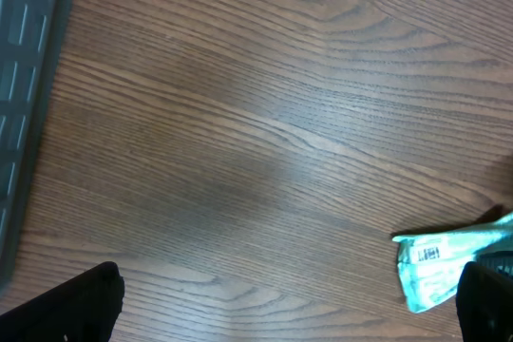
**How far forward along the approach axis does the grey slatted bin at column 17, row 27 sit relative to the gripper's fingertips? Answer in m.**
about 0.138 metres

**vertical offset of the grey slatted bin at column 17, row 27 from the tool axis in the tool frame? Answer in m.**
up 0.070 metres

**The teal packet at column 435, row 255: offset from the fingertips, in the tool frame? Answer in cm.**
right 16.0 centimetres, then down 13.6 centimetres, then forward 16.8 centimetres

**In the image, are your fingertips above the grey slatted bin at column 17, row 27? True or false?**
false

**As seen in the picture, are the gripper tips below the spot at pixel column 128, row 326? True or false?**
false

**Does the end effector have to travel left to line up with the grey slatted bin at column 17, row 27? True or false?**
true

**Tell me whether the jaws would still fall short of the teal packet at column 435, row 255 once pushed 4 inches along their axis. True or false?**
true

